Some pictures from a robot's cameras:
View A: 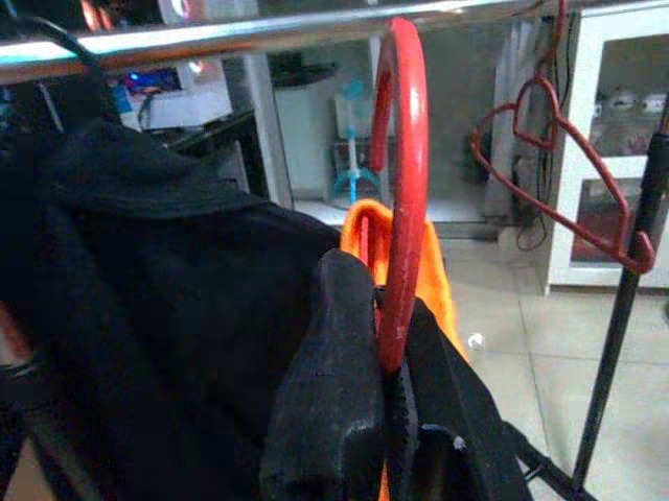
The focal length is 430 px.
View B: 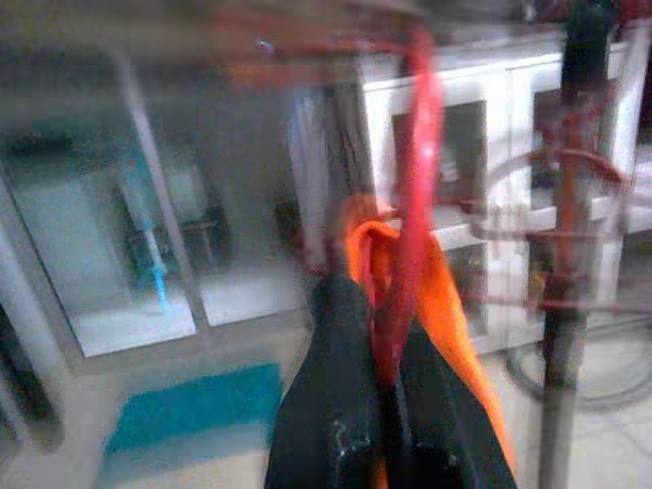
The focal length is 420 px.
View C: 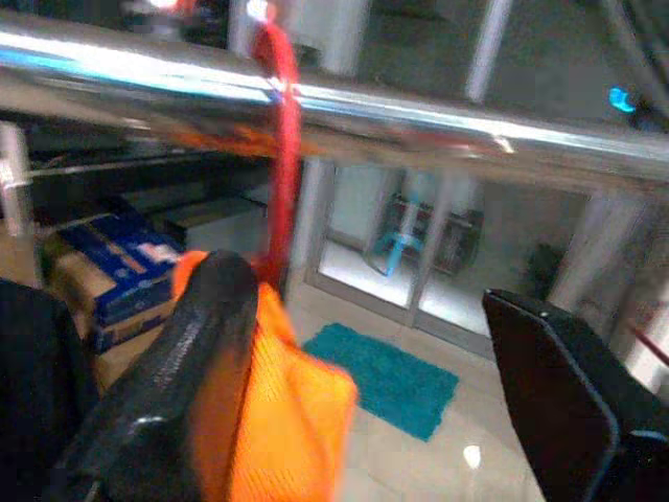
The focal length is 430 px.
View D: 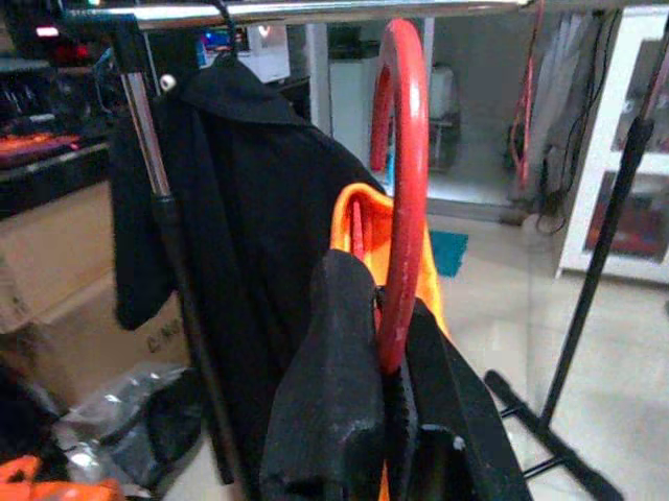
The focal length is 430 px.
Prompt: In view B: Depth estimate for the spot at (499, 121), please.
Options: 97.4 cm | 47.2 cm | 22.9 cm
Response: 97.4 cm

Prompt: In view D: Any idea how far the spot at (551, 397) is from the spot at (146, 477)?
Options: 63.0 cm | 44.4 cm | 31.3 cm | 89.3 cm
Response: 89.3 cm

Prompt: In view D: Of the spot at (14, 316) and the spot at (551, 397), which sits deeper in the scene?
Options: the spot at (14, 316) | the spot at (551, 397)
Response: the spot at (551, 397)

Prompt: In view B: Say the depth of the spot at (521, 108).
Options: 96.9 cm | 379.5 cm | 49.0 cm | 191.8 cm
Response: 96.9 cm

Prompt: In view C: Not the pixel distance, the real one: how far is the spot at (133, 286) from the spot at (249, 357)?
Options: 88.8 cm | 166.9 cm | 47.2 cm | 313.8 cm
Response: 88.8 cm

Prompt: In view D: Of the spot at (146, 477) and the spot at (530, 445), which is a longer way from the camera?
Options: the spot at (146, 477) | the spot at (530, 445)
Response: the spot at (530, 445)

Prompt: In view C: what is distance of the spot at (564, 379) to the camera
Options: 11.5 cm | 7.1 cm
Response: 7.1 cm

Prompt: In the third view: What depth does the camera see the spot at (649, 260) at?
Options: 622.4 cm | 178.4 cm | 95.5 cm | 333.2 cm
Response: 95.5 cm

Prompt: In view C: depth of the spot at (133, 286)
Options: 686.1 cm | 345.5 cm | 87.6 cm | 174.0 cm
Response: 87.6 cm

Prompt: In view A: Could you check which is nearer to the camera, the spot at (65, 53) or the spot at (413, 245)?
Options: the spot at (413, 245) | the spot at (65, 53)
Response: the spot at (413, 245)

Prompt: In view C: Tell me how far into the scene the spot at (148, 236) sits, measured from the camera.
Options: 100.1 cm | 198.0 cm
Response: 100.1 cm

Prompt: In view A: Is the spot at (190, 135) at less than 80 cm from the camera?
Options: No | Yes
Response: No

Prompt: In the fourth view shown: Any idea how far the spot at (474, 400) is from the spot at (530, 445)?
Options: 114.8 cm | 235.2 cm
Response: 114.8 cm

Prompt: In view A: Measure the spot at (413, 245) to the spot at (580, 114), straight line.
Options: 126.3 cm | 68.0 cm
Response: 126.3 cm

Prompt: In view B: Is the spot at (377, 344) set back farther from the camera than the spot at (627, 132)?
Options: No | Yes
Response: No

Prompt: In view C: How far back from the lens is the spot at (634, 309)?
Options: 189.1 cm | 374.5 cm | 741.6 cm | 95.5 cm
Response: 95.5 cm

